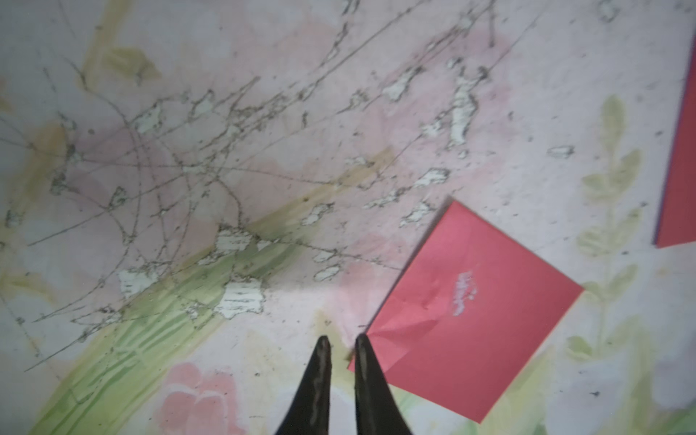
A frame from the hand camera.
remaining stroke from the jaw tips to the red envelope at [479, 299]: 4.6 centimetres
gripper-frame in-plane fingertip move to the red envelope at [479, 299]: 8.2 centimetres right, then 2.3 centimetres down
